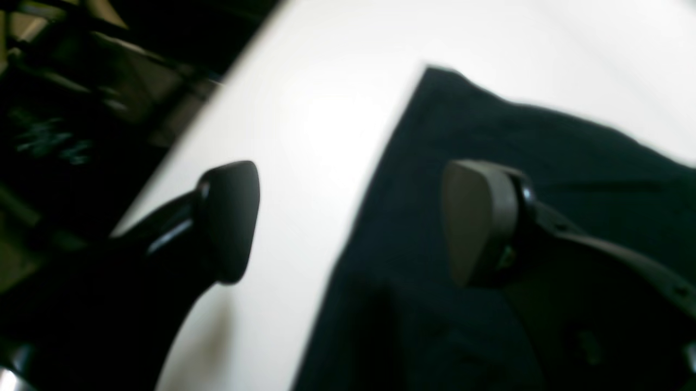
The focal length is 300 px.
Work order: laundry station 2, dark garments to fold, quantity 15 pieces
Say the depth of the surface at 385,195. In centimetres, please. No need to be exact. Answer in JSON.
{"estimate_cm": 24}
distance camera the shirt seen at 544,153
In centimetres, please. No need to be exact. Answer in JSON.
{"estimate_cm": 23}
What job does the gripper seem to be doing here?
Handling or folding cloth
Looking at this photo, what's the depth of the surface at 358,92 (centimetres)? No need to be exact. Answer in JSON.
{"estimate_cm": 28}
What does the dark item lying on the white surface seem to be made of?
It seems to be made of soft fabric.
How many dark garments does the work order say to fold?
15 pieces
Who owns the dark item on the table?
Can't tell from the photo
